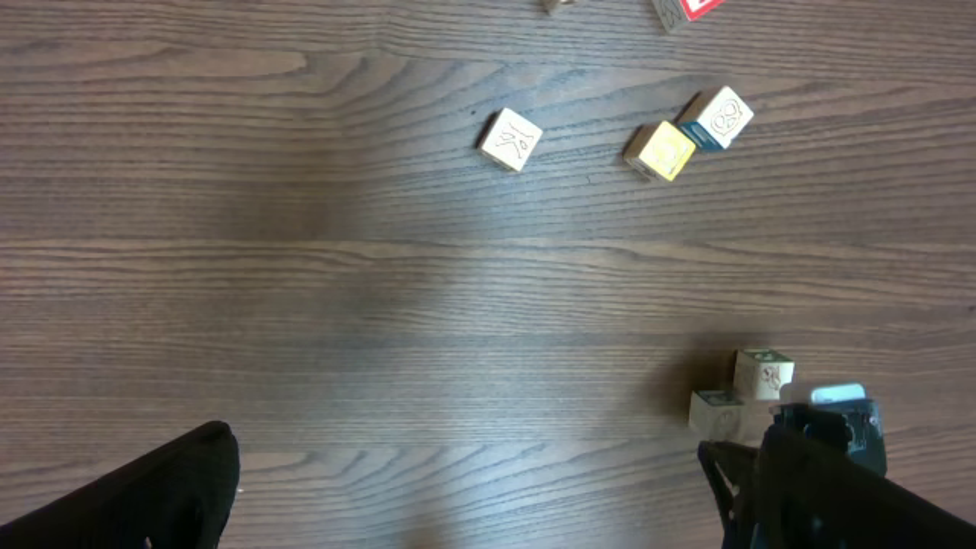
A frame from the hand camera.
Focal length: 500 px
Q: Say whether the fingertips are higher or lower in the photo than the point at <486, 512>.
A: Higher
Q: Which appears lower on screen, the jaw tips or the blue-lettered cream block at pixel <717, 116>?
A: The jaw tips
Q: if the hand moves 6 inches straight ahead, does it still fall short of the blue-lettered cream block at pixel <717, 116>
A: Yes
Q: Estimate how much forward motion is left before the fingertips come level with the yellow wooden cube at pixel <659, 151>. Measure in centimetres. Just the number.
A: 25.9
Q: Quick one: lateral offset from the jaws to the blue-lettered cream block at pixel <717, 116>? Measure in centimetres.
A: right: 15.1
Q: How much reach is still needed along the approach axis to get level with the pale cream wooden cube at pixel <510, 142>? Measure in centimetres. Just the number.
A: 24.9
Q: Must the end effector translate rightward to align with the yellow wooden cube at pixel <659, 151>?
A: Yes
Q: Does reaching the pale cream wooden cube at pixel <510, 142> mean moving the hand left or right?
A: right
